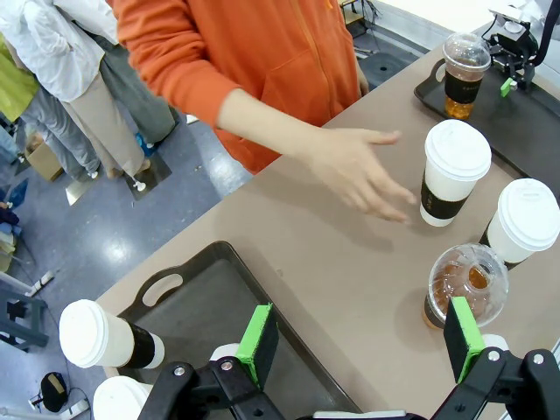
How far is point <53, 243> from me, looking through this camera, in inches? 75.6 inches
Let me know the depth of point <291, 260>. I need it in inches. 19.7 inches
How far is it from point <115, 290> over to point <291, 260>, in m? 0.350 meters
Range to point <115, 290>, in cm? 54.7 centimeters
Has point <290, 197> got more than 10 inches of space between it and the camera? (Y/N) Y
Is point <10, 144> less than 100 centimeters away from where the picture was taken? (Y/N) N
